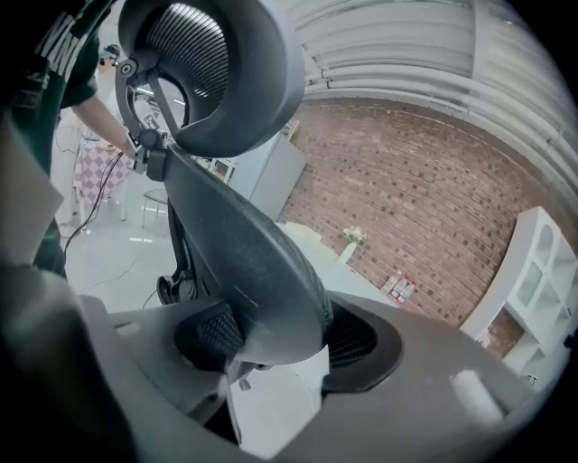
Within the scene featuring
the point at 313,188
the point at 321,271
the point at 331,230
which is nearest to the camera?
the point at 321,271

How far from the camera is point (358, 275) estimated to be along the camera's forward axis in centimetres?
105.7

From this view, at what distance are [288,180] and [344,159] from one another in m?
0.666

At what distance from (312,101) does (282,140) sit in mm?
1324

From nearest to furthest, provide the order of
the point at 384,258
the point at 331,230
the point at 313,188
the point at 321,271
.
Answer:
the point at 321,271
the point at 384,258
the point at 331,230
the point at 313,188

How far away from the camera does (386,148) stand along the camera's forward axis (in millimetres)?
1047

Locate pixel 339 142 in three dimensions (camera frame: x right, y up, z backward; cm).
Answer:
(59.2, 95.1, -138.2)

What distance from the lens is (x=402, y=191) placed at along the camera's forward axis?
949 millimetres

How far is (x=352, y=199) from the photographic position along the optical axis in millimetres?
1237

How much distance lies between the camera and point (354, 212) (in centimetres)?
121.3

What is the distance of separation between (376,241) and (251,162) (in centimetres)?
142.6

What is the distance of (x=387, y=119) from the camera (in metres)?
1.024

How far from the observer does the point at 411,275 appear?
2.738ft

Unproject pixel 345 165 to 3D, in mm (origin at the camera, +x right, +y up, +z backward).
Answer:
(611, 635, -1317)

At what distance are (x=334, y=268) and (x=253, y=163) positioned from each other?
4.079 feet

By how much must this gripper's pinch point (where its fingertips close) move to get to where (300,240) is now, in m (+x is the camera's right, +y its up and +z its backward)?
(0.114, -0.076, -1.054)

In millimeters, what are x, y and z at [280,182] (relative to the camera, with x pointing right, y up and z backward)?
(-82, 478, -1483)

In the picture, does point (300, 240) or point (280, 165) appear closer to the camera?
point (300, 240)

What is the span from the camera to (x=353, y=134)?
127.2 cm

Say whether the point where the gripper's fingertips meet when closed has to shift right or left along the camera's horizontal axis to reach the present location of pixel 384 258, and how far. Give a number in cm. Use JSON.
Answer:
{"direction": "right", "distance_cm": 82.2}

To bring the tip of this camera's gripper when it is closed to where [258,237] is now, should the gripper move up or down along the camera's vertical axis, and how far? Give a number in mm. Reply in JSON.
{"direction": "up", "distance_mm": 48}

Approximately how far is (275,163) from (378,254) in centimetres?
128.4

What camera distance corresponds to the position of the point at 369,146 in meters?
1.153

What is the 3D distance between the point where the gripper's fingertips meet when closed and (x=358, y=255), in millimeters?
1242

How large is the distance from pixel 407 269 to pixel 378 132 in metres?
1.326

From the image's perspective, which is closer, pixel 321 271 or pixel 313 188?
pixel 321 271

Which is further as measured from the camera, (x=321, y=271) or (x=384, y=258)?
(x=384, y=258)
